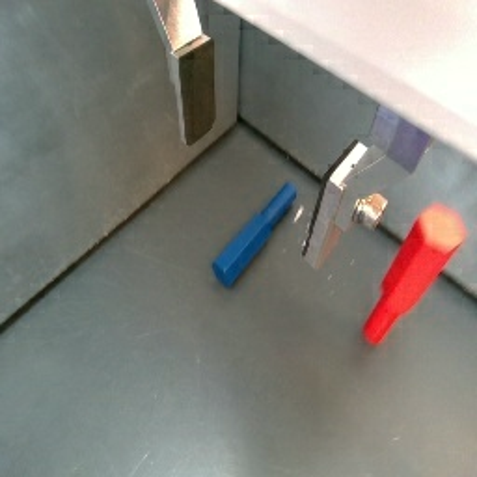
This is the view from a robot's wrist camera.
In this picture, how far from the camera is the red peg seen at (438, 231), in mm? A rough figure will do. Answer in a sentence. The red peg seen at (438, 231) lies at roughly 150 millimeters from the camera.
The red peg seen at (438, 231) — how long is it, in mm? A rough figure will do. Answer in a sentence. The estimated length of the red peg seen at (438, 231) is 99 millimeters.
